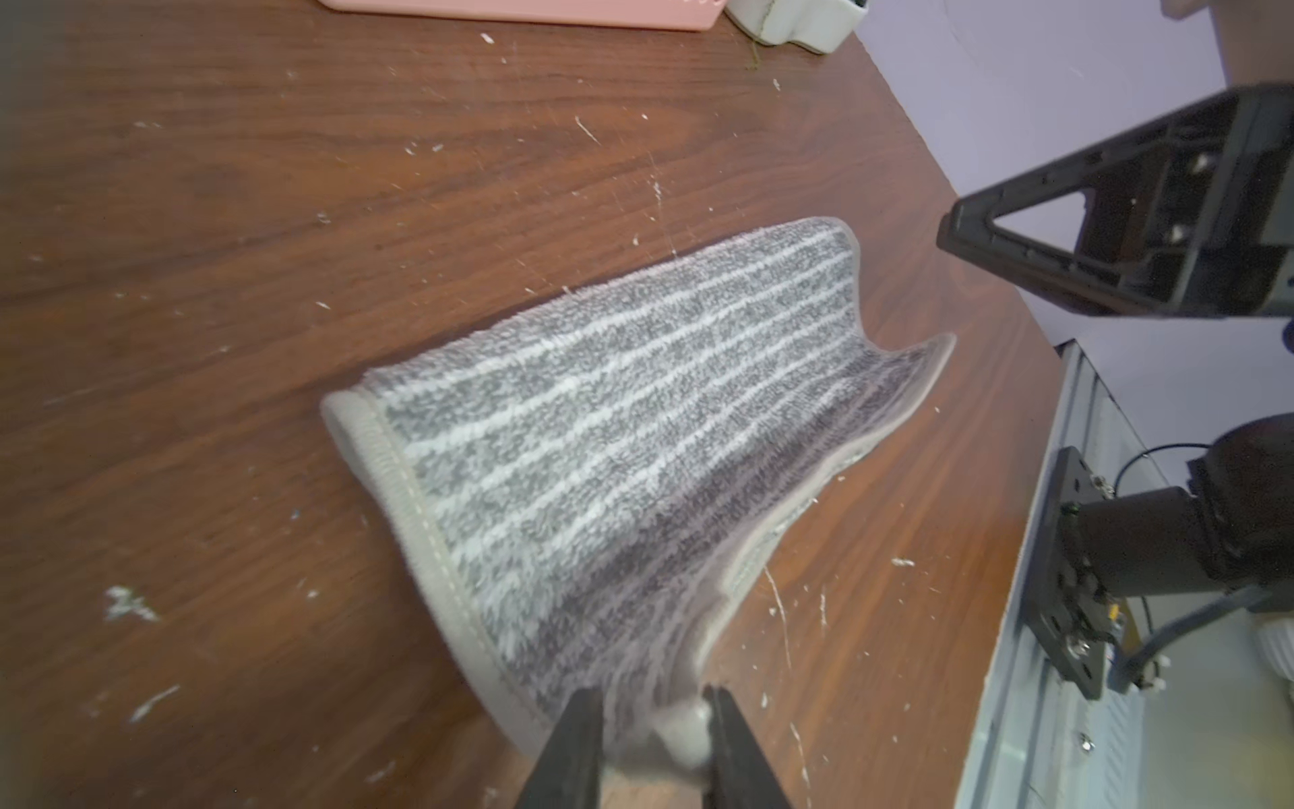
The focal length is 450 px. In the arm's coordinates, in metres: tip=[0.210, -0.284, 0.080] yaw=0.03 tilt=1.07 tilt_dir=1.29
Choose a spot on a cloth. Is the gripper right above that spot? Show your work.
Cloth: at (631, 434)
Where the gripper would land: (611, 683)
Error right in the picture ≈ 0.012 m
Error up in the picture ≈ 0.074 m
Picture right, in the arm's axes = (cos(yaw), sin(yaw)) = (cos(0.03), sin(0.03)) = (1.000, 0.030)
Picture up, in the arm's axes = (-sin(yaw), cos(yaw)) = (-0.030, 1.000)
Move = error right × picture right + error up × picture up = 0.012 × (1.000, 0.030) + 0.074 × (-0.030, 1.000) = (0.010, 0.074) m
Goal = tip + move = (0.210, -0.284) + (0.010, 0.074) = (0.220, -0.210) m
Length of the move = √(0.010² + 0.074²) = 0.075 m
Lined up (within 0.02 m)? 0.075 ≥ 0.02, so no
